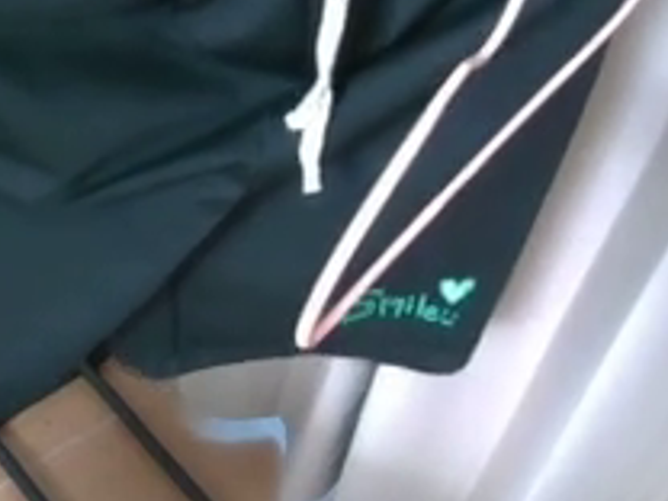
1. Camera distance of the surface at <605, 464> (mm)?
about 867 mm
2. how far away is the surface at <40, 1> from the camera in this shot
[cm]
about 51.2 cm
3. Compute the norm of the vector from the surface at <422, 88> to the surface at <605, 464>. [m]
about 0.423 m
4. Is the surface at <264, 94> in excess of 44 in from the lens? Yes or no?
no
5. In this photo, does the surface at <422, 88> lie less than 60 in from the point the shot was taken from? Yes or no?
yes
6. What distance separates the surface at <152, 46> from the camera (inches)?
about 21.9 in
